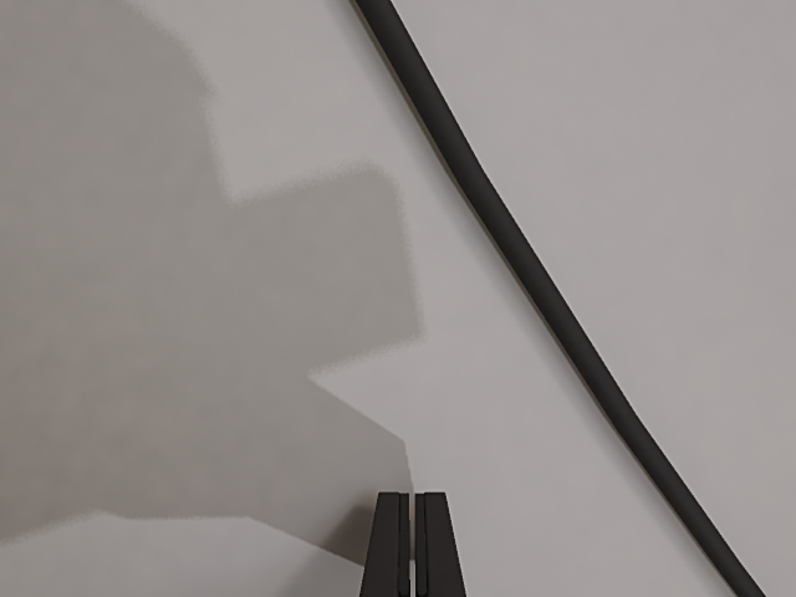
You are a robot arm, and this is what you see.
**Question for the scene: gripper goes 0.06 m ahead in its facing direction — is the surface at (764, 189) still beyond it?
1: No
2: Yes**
1

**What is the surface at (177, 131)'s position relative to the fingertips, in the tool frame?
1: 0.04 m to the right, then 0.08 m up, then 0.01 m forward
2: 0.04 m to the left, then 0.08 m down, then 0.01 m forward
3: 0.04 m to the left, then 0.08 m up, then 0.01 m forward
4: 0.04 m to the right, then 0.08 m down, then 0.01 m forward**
3

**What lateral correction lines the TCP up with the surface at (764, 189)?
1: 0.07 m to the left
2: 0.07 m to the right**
2

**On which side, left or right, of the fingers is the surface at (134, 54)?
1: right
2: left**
2

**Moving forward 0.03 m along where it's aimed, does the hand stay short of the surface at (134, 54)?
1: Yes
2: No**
2

